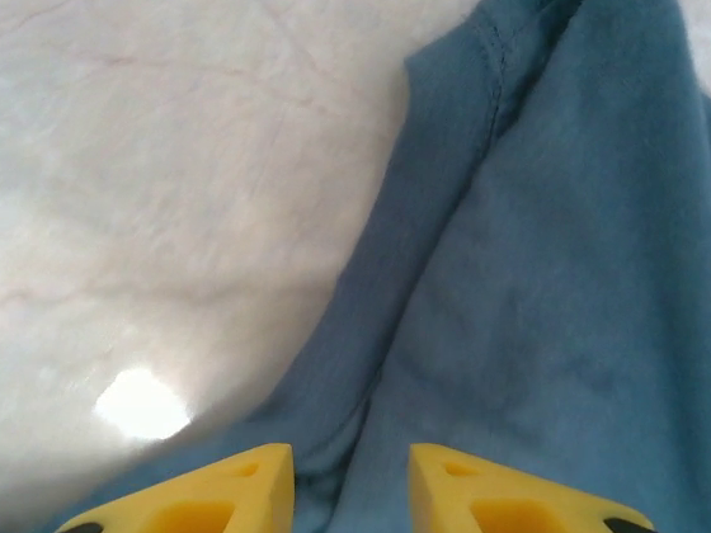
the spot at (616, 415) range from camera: 0.102 metres
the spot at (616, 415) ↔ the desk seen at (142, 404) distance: 0.105 metres
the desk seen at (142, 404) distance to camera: 0.115 metres
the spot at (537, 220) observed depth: 0.099 metres
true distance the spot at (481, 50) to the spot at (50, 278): 0.105 metres
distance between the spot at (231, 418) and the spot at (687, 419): 0.098 metres
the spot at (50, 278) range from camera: 0.109 metres
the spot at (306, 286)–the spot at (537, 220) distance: 0.051 metres
